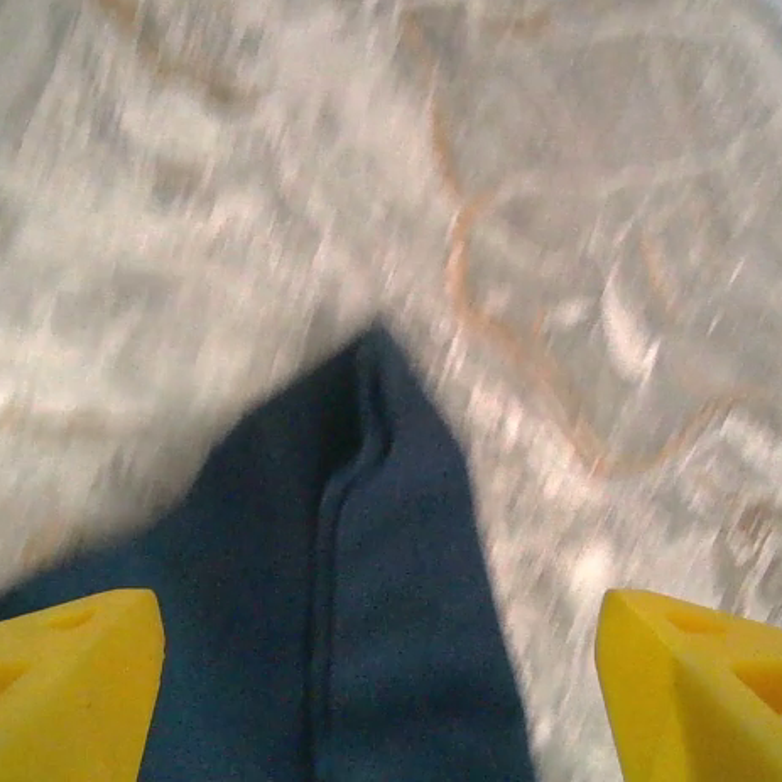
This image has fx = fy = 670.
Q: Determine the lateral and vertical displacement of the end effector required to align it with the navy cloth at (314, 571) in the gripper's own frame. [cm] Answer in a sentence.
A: It's 1.5 centimetres left and 4.0 centimetres down in the gripper's frame.
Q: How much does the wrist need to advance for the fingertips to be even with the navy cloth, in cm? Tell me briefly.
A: 5.6 centimetres more.
